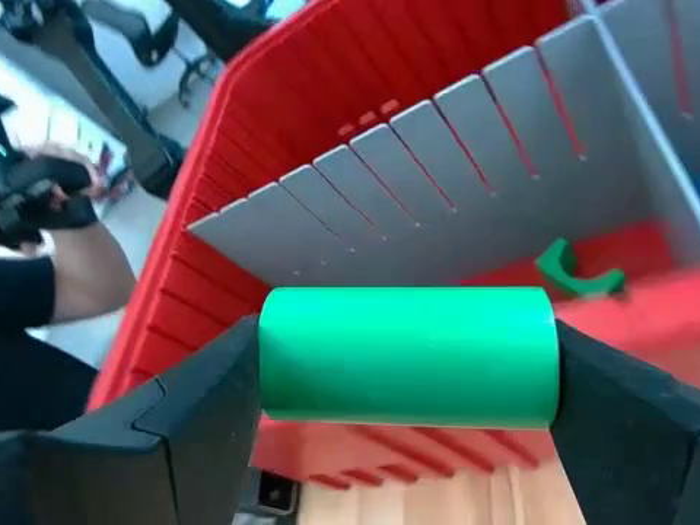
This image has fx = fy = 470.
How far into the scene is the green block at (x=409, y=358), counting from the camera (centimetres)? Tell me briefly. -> Roughly 9.2 centimetres.
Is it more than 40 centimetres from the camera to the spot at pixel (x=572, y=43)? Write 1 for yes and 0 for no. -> 0
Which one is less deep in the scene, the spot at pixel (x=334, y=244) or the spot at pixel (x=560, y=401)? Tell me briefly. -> Going with the spot at pixel (x=560, y=401).
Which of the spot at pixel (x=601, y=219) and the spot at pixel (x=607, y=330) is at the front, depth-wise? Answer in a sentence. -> It looks like the spot at pixel (x=607, y=330) is nearer.
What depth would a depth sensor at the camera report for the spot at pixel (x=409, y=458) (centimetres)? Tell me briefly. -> Looks like 31.1 centimetres.
